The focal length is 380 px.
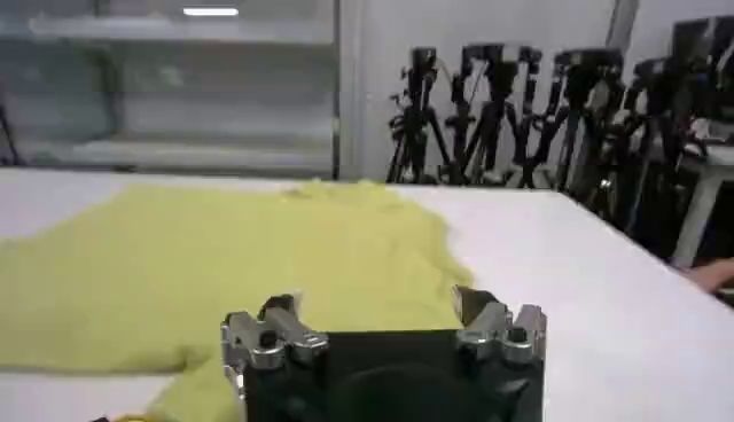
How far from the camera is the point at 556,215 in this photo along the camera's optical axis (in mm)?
589

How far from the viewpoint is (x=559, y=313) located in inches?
13.63

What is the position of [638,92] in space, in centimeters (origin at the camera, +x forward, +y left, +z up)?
(134.7, -95.5, 45.1)

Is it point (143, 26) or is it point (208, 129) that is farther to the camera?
point (208, 129)

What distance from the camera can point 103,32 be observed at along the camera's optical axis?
1.067m

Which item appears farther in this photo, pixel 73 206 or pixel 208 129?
pixel 208 129

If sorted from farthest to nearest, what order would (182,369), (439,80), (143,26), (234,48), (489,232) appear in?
(439,80) > (234,48) > (143,26) > (489,232) > (182,369)

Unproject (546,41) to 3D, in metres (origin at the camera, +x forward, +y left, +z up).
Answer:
(1.567, -0.727, 0.733)

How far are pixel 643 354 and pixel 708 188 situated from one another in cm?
121.9

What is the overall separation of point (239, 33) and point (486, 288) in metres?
1.019

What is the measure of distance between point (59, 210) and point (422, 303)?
0.543m

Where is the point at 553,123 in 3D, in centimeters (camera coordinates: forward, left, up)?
(133.0, -63.9, 33.5)

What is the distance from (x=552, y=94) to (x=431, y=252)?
120.8 centimetres

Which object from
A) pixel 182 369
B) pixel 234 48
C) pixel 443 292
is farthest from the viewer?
pixel 234 48

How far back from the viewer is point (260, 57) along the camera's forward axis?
1.421 metres

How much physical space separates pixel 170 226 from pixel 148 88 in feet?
4.122

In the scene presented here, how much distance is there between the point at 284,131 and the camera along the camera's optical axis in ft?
4.931

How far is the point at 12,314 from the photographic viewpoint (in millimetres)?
318

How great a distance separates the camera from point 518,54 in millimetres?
1205

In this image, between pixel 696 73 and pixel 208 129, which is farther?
pixel 208 129

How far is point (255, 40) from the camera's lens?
1074mm

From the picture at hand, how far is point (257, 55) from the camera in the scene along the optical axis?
1419mm

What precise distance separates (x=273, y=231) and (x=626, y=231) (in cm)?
119.7
